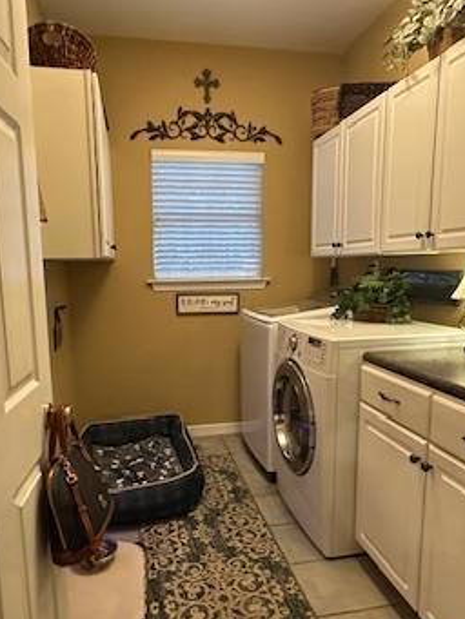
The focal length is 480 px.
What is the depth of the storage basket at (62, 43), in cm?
212.9
